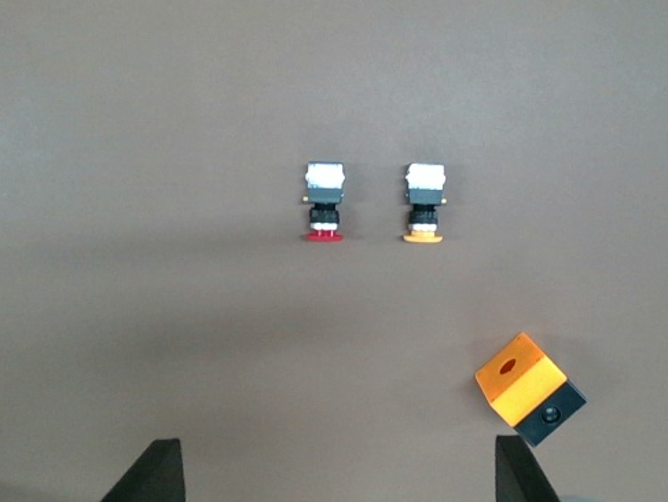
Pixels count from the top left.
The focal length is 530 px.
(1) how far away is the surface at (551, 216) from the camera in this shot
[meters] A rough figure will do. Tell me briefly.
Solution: The depth of the surface at (551, 216) is 0.53 m.
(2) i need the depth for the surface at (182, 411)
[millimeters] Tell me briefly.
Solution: Along the camera's viewing axis, the surface at (182, 411) is 589 mm out.
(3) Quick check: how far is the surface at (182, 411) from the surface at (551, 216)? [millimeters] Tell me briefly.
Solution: The surface at (182, 411) and the surface at (551, 216) are 445 mm apart.
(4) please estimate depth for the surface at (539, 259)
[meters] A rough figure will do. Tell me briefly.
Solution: Looking through the camera, the surface at (539, 259) is about 0.54 m away.
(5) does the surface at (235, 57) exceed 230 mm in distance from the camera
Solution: Yep
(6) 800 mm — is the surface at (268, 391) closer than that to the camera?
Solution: Yep
